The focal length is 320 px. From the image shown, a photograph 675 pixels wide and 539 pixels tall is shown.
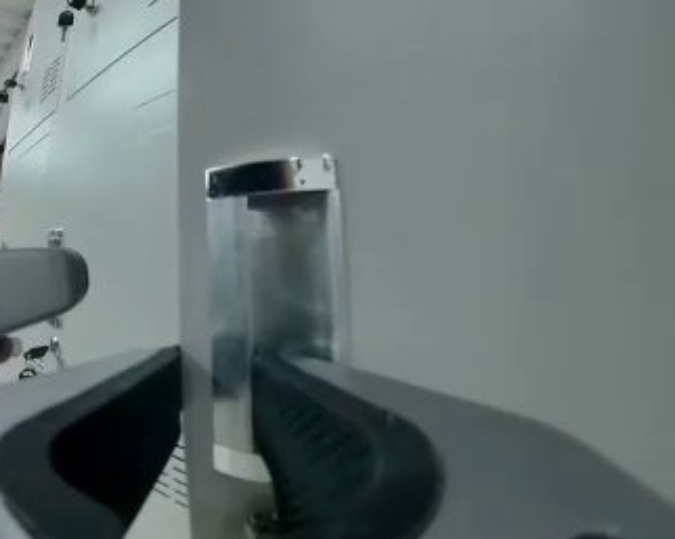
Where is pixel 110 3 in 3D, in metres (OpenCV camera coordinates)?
(-0.247, -0.311, 0.218)

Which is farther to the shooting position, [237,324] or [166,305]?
[166,305]

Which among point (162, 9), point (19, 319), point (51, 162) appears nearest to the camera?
point (19, 319)

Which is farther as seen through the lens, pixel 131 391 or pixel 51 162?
pixel 51 162

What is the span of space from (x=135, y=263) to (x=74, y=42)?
35.1cm

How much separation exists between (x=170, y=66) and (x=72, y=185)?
185 mm

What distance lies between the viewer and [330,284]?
11.9 cm

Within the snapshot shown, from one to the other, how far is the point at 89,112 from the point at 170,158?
0.166m

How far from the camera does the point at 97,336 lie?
0.783 ft

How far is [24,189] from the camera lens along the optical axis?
312mm

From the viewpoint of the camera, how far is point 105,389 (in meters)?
0.068

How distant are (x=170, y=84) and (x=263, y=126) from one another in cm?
15.3

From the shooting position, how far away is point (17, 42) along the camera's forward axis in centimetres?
108.1

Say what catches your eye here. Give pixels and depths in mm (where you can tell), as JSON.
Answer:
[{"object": "door", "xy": [514, 126]}, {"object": "metal handle", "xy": [273, 275], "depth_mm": 115}]

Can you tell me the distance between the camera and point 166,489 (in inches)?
7.70

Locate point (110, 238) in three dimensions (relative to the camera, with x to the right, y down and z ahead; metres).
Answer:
(-0.194, -0.020, 0.226)

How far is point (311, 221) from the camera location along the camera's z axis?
0.116 meters

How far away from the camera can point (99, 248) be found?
233 millimetres
